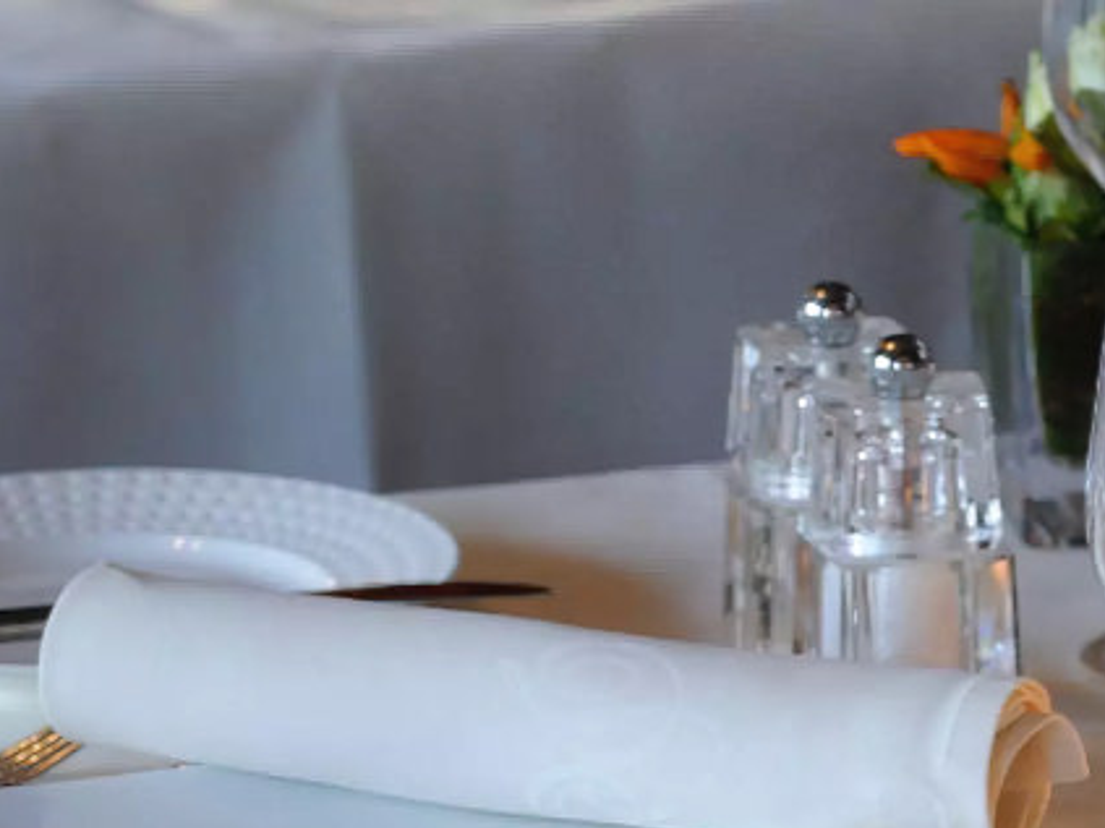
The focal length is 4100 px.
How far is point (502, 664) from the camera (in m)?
0.93
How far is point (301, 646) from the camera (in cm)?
95.2
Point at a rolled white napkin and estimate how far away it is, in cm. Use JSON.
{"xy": [568, 722], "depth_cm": 91.6}
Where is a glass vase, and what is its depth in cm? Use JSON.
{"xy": [1040, 369], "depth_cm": 120.6}
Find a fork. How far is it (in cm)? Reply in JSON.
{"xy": [14, 761], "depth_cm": 99.1}
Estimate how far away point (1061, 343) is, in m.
1.20
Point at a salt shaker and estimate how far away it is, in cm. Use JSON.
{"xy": [782, 450], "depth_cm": 106.4}
